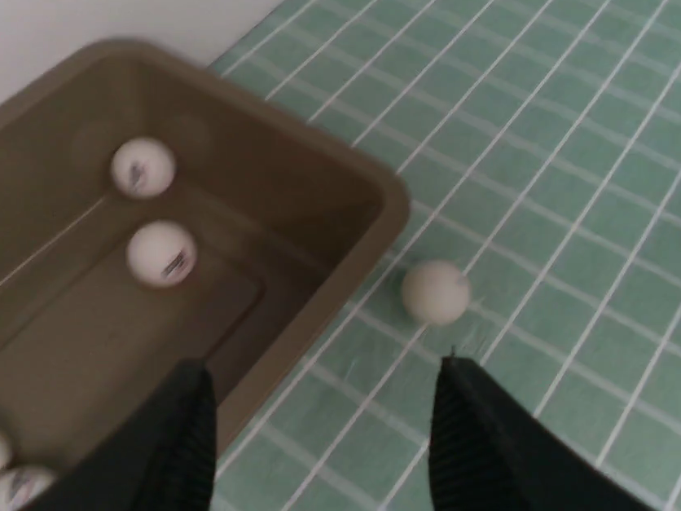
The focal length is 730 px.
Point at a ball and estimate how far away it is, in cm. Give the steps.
Pixel: (434, 292)
Endpoints: (401, 293), (469, 293)
Apparent size = 469 - 401 = 68 px
Actual size ≈ 4.1 cm
Depth = focal length × actual size / apparent size = 730 × 4.1 / 68 = 44.0 cm
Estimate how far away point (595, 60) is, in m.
0.63
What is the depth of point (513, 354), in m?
0.45
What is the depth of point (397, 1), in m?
0.67
